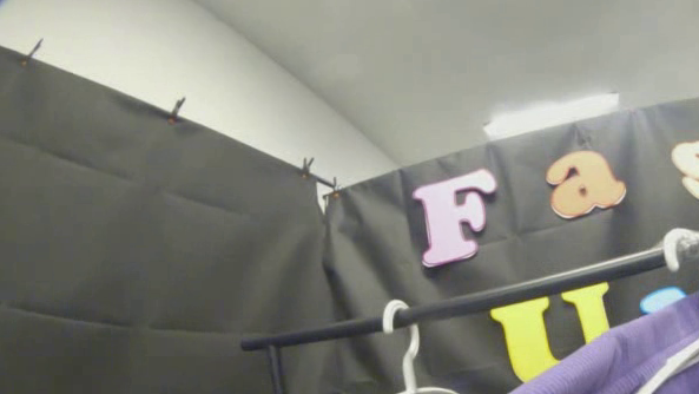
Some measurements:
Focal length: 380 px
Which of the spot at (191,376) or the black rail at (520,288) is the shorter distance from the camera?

the black rail at (520,288)

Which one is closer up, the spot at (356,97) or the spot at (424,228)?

the spot at (424,228)

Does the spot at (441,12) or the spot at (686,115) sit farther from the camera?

the spot at (441,12)

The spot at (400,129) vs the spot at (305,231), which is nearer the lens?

the spot at (305,231)

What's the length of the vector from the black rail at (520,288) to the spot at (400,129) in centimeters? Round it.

276 cm

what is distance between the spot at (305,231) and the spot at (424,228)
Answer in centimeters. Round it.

44 cm

